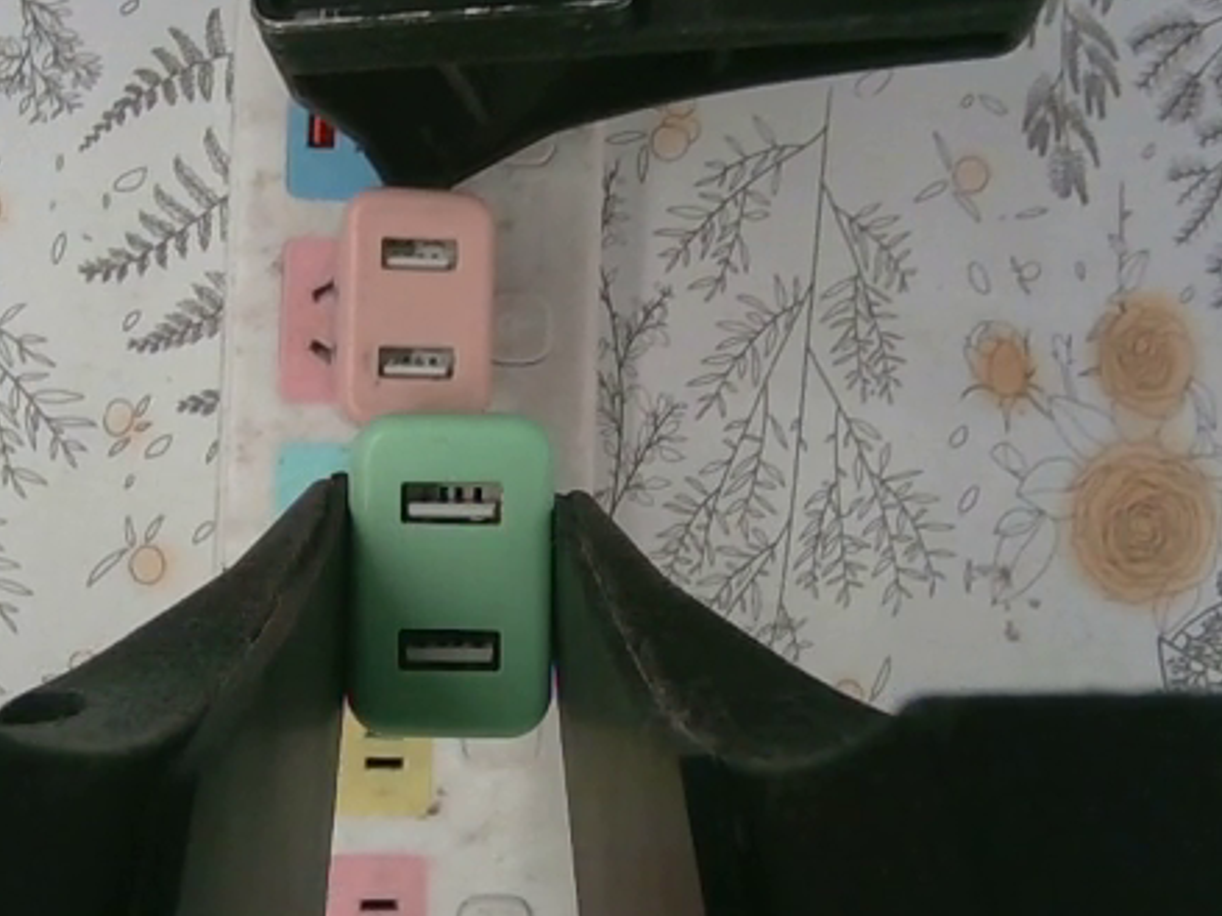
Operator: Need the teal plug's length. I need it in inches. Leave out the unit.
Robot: 1.5
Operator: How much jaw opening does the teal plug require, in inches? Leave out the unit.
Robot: 0.8
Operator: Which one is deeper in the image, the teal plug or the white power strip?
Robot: white power strip
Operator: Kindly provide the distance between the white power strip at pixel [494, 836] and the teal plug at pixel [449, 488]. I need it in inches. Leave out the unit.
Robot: 4.8
